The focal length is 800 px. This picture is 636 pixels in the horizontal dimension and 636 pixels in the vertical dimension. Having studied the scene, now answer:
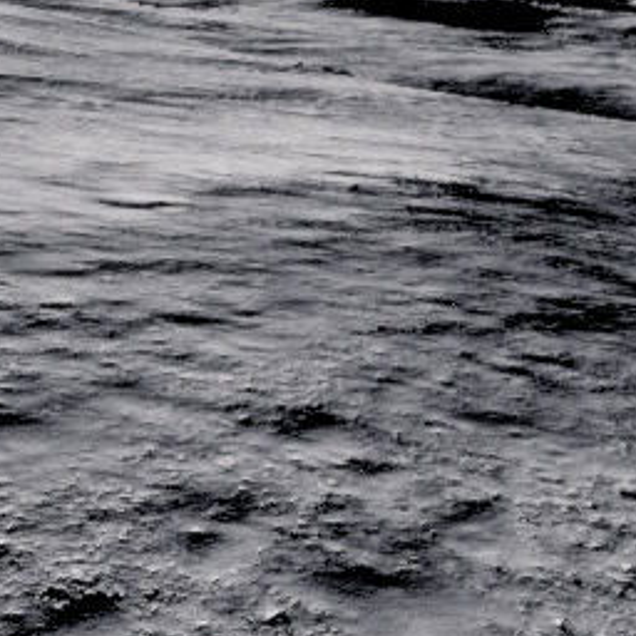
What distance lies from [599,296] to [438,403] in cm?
730

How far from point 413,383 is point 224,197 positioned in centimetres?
981

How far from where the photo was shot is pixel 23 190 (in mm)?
17296

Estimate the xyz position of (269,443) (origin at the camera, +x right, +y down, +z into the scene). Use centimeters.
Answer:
(-53, 135, 840)

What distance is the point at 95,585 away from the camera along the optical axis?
5.78m

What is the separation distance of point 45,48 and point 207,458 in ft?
150

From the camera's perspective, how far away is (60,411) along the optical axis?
834 centimetres

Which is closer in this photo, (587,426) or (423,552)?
(423,552)

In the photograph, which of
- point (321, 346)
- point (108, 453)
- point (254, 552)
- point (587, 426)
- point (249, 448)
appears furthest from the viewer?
point (321, 346)

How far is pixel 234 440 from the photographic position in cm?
832

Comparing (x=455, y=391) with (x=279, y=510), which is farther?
(x=455, y=391)

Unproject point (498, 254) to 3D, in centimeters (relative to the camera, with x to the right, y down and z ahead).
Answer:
(366, -117, 1781)

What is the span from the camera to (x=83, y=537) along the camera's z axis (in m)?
6.31

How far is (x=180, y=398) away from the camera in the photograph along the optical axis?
906cm

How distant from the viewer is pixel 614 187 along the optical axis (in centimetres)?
2871

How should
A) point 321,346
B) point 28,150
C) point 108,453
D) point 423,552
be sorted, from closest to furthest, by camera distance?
point 423,552 → point 108,453 → point 321,346 → point 28,150

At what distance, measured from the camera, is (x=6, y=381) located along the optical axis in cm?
880

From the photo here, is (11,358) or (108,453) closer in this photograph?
(108,453)

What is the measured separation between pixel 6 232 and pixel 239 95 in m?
26.4

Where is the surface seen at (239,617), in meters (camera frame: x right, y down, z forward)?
(-0.59, 2.29, 5.76)

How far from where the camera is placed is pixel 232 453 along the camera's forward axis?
26.5 ft

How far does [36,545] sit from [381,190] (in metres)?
17.3

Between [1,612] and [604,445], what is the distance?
7406mm
